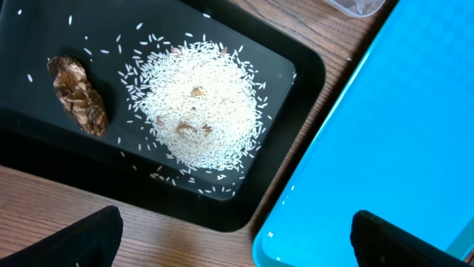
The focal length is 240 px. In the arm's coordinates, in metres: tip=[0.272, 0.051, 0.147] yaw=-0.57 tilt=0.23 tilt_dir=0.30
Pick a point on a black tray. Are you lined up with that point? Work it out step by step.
Black tray: at (48, 149)
Spot straight below the gripper: (214, 127)
Error right in the image ≈ -0.152 m
Error up in the image ≈ -0.017 m
Image right, in the arm's axes = (cos(yaw), sin(yaw)) = (cos(-0.57), sin(-0.57)) = (0.842, -0.540)
Image up, in the arm's axes = (-sin(yaw), cos(yaw)) = (0.540, 0.842)
Move = error right × image right + error up × image up = -0.152 × (0.842, -0.540) + (-0.017) × (0.540, 0.842) = (-0.137, 0.068) m
Target = tip + move = (0.272, 0.051) + (-0.137, 0.068) = (0.135, 0.119) m
Length of the move = √((-0.137)² + 0.068²) = 0.153 m
Lined up (within 0.02 m)? 0.153 ≥ 0.02, so no
